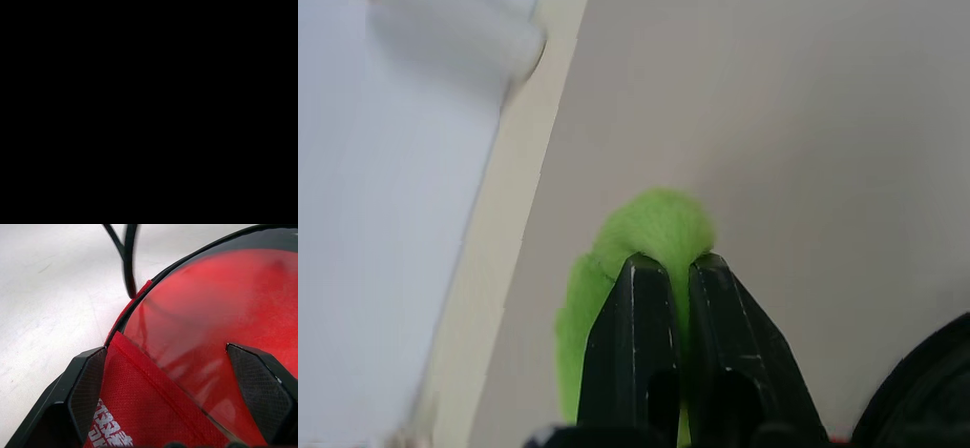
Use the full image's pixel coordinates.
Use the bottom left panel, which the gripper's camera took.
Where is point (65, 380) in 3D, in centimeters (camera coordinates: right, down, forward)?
(-3.0, 1.6, 6.5)

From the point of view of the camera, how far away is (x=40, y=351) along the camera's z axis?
0.142m

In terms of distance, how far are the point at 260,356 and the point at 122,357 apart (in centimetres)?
6.9

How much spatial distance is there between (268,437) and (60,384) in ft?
0.257

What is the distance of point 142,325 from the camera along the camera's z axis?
11.8cm

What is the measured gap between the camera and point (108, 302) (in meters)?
0.159

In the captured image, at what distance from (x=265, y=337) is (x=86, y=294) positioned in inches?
5.73

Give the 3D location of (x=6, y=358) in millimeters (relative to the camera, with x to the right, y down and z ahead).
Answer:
(-109, 17, 140)

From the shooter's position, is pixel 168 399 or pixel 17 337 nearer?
pixel 168 399

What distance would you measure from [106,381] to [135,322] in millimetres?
41

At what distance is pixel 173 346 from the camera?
0.107 metres

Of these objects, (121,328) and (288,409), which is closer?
(288,409)

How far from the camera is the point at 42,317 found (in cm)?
16.2

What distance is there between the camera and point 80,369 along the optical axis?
70mm

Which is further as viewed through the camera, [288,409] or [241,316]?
[241,316]

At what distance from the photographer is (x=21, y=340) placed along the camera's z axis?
0.493ft

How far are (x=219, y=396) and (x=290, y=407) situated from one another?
0.113 ft

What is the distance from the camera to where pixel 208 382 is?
0.095m

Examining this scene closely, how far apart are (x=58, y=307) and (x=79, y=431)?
12.9 centimetres

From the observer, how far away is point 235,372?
0.304 feet

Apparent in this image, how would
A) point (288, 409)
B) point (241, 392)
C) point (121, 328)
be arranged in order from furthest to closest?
point (121, 328) → point (241, 392) → point (288, 409)

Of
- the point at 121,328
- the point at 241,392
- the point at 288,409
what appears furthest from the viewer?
the point at 121,328

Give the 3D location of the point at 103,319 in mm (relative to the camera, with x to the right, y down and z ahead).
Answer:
(-37, -14, 151)
